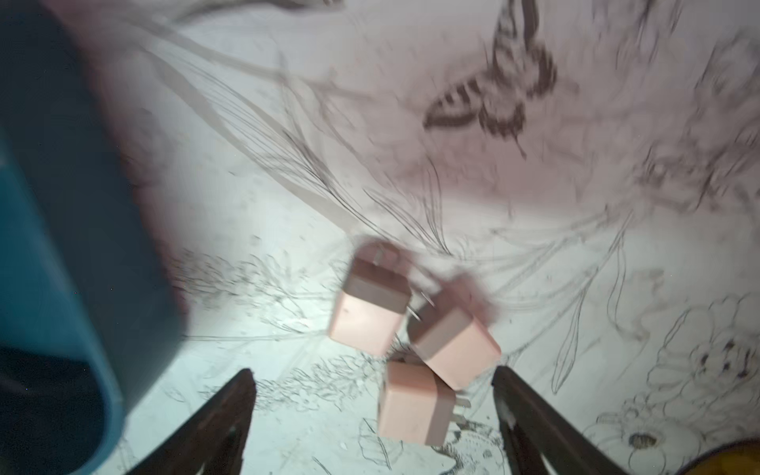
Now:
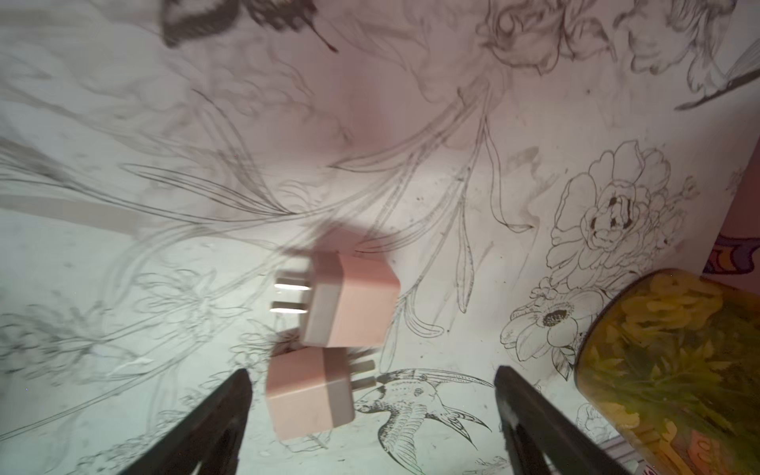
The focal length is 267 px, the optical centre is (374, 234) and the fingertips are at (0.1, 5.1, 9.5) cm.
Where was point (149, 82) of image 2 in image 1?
[403, 145]
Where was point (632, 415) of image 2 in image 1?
out of view
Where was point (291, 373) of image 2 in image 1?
[410, 378]
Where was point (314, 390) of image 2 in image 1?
[426, 401]
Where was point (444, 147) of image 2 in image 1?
[582, 245]
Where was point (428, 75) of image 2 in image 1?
[586, 190]
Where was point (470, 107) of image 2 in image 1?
[612, 221]
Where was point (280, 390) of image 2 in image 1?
[399, 388]
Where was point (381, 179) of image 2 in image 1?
[524, 252]
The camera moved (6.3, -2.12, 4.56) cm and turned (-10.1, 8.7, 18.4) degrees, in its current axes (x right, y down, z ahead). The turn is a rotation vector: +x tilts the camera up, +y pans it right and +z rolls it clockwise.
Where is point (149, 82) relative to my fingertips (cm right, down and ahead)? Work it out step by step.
Same point in image 1: (403, 145)
Lens distortion: small
With the camera's turn undone = (403, 145) rotated by (10.1, -8.7, -18.4) degrees = (324, 91)
Parallax in x = 324 - 149 = 175 px
Pixels from centre = 324 - 374 = -50 px
Depth = (focal length × move right - pixels from centre × move ahead) / parallax = (267 × 6.3 - (-50) × 4.56) / 175 = (1682.1 - (-228)) / 175 = 1910.1 / 175 = 10.9 cm
Right of the camera ≈ -9.2 cm
Down from the camera ≈ -5.8 cm
From the fingertips = (right, down, depth) - fingertips = (-9.2, -5.8, 10.9) - (0.1, 5.1, 9.5) = (-9.3, -10.9, 1.4) cm
Is that point where the fingertips would close? no
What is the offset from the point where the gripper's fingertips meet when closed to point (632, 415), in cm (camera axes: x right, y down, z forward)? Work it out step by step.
Same point in image 1: out of view, so can't triangulate
Depth by eye ≈ 21.6 cm
Right of the camera ≈ 21.0 cm
Down from the camera ≈ 13.7 cm
From the fingertips = (right, down, depth) - fingertips = (21.0, 13.7, 21.6) - (0.1, 5.1, 9.5) = (20.9, 8.6, 12.1) cm
Is that point where the fingertips would close? no
